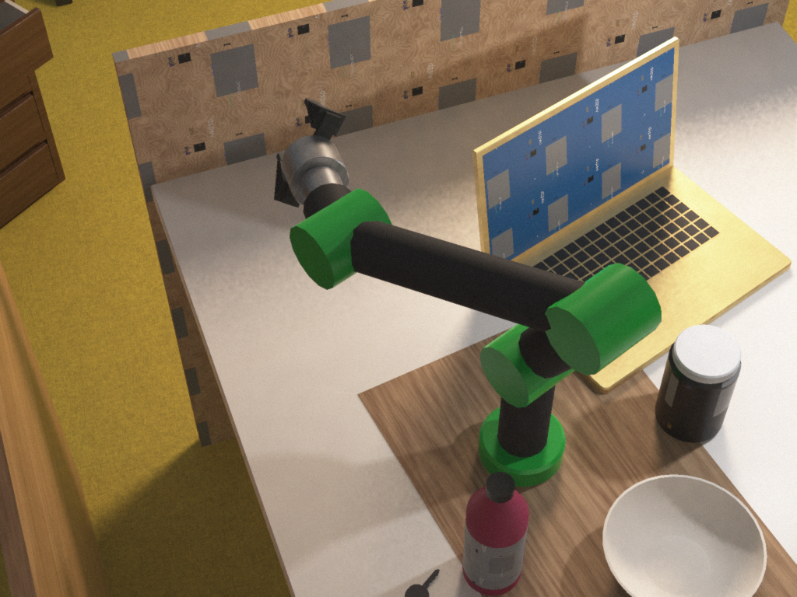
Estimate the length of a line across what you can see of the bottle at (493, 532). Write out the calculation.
Physical span ≈ 6.5 cm
Edges: (465, 530), (525, 536)
Apparent span = √((525 - 465)² + (536 - 530)²) = 60 px
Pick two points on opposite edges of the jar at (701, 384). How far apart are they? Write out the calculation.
Physical span ≈ 8.1 cm
Edges: (664, 372), (731, 394)
Apparent span = √((731 - 664)² + (394 - 372)²) = 71 px
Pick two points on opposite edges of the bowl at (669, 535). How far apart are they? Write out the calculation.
Physical span ≈ 17.9 cm
Edges: (602, 535), (762, 535)
Apparent span = 762 - 602 = 160 px
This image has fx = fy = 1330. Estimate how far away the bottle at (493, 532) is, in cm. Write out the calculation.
Depth = focal length × physical span / apparent span = 1330 × 6.5 / 60 = 144.1 cm
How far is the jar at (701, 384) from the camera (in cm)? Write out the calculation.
Depth = focal length × physical span / apparent span = 1330 × 8.1 / 71 = 151.7 cm
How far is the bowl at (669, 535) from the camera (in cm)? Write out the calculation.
Depth = focal length × physical span / apparent span = 1330 × 17.9 / 160 = 148.8 cm
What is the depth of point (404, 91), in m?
1.953
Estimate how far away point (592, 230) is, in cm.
183.7
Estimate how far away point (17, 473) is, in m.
1.276
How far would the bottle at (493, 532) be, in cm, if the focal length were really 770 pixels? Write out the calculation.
Depth = focal length × physical span / apparent span = 770 × 6.5 / 60 = 83.4 cm
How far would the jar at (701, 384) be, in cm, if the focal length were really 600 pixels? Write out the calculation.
Depth = focal length × physical span / apparent span = 600 × 8.1 / 71 = 68.5 cm
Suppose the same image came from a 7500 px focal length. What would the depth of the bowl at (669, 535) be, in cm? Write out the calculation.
Depth = focal length × physical span / apparent span = 7500 × 17.9 / 160 = 839.1 cm
